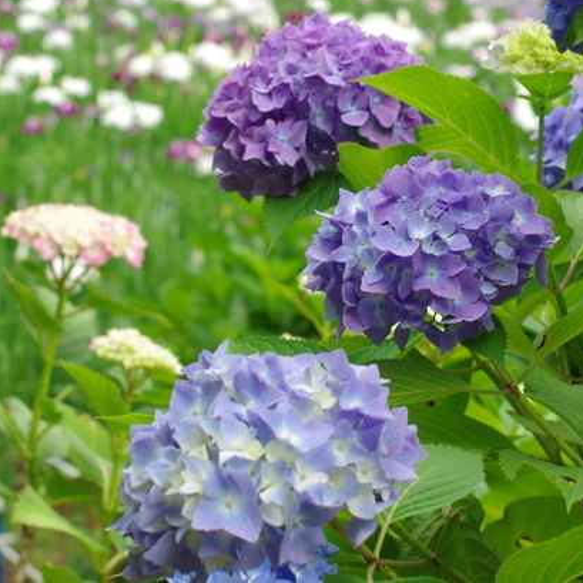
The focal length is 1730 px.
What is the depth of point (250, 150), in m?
1.258
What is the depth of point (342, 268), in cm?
107.0
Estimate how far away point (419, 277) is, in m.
1.043
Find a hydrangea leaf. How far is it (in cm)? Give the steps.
Pixel: (455, 116)
Endpoints: (387, 73), (522, 163)
Size in pixels = sqrt((522 - 387)^2 + (163 - 73)^2) = 162 px
Physical size: about 10.8 cm
Distance = focal length * physical size / size in pixels = 1730 * 10.8 / 162 = 115.3 cm
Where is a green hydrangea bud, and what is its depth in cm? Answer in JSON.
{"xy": [535, 53], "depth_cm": 123.4}
